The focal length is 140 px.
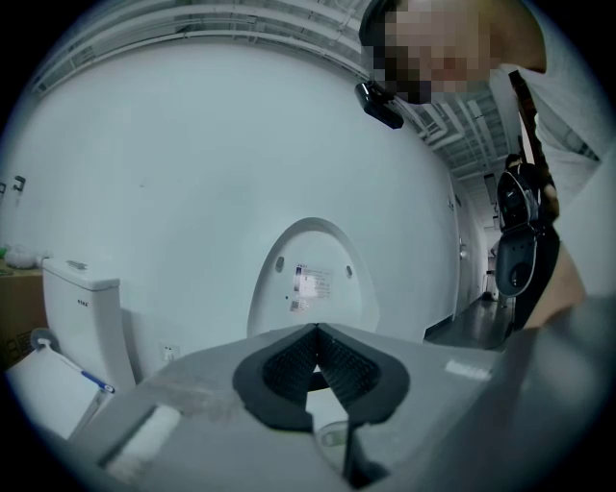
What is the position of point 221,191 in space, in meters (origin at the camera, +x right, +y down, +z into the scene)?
(-0.306, -0.198, 0.436)

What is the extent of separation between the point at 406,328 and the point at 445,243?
37.05 inches

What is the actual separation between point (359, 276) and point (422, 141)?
1855mm

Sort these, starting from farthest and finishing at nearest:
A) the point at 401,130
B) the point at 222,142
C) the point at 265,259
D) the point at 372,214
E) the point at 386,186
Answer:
the point at 401,130, the point at 386,186, the point at 372,214, the point at 222,142, the point at 265,259

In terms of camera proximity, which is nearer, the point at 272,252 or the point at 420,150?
the point at 272,252

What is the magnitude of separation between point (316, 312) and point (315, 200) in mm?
421

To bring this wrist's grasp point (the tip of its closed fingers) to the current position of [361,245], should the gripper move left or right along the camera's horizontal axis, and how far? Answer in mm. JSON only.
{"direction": "right", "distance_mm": 223}

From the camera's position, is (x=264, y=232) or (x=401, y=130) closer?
(x=264, y=232)

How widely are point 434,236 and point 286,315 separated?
1284mm

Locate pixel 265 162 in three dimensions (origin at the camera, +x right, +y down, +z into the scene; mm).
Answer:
(-176, -335, 501)

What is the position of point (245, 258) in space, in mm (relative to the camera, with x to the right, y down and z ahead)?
(-212, 33, 451)

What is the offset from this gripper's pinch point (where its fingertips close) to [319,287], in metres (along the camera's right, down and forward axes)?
(0.020, 0.076, 0.360)

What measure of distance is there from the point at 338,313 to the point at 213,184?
2.056ft

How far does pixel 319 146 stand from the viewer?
0.604 m

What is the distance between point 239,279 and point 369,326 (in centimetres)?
46.9

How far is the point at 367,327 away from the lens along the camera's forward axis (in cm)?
45.6

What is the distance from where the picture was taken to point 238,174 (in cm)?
46.1

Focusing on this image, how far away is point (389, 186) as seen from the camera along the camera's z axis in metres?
0.777

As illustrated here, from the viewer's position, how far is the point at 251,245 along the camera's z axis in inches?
18.20

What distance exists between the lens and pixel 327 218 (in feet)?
1.912

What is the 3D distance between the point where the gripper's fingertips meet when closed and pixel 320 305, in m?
0.371

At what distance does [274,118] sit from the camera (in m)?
0.531

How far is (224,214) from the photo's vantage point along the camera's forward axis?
0.437m

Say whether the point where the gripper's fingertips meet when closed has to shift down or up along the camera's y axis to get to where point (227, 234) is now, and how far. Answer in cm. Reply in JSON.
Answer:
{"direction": "up", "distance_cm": 9.9}

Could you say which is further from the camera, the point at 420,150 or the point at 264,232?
the point at 420,150

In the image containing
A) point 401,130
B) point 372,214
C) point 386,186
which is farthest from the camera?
point 401,130

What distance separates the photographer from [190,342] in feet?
1.166
